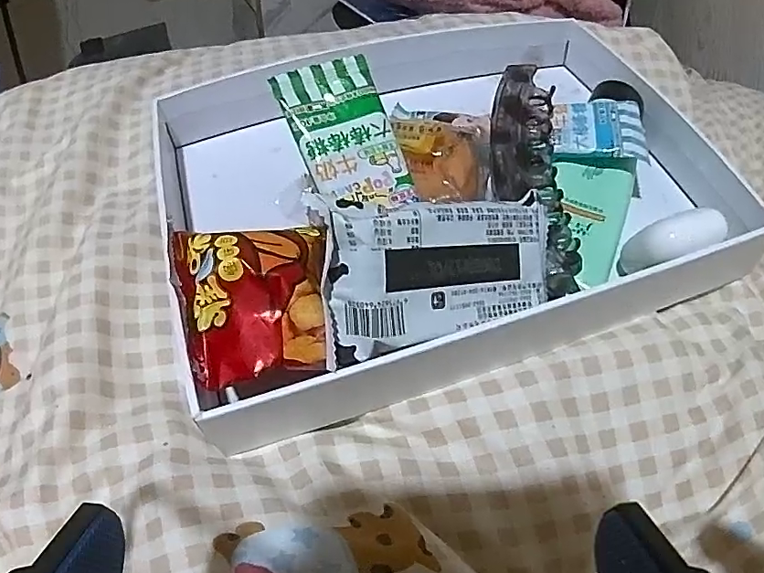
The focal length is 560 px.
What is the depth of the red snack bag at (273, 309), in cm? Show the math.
Real size ≈ 5.0 cm
Opposite edges: (183, 312), (323, 308)
Size in pixels = √((323 − 183)² + (312 − 308)²) = 140 px
Distance from the camera = focal length × real size ÷ size in pixels = 560 × 5.0 ÷ 140 = 20.0 cm
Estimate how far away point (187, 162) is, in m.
0.292
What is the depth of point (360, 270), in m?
0.177
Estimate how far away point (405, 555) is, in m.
0.167
